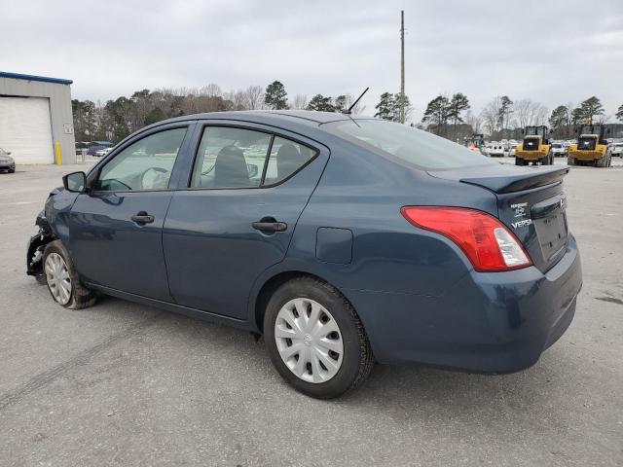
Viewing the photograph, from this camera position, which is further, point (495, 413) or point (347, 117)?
point (347, 117)

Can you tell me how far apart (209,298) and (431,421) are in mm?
1501

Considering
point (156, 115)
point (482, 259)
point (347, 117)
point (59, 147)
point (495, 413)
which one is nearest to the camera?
point (482, 259)

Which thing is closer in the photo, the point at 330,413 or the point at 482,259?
the point at 482,259

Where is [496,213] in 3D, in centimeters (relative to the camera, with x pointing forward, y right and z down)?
(220, 85, -9)

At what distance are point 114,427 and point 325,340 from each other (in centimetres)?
117

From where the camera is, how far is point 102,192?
372 cm

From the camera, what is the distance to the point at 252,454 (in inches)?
88.7

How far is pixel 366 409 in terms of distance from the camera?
2.62 meters

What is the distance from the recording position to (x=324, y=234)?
2477 mm

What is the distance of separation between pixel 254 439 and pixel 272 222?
1120 mm

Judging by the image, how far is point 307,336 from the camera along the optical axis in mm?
2646

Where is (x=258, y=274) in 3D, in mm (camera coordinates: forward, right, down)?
(2758, -304, 237)

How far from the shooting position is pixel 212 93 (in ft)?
233

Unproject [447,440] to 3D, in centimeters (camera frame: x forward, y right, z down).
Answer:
(235, 66, 101)

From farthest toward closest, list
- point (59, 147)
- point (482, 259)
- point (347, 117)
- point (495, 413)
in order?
point (59, 147) → point (347, 117) → point (495, 413) → point (482, 259)

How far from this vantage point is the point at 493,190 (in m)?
2.21

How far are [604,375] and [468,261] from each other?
1567 millimetres

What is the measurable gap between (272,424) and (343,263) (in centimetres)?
92

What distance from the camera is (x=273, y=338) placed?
9.16 ft

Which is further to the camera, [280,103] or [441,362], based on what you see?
[280,103]

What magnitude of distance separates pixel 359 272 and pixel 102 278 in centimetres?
231

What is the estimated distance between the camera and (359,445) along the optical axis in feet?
7.59
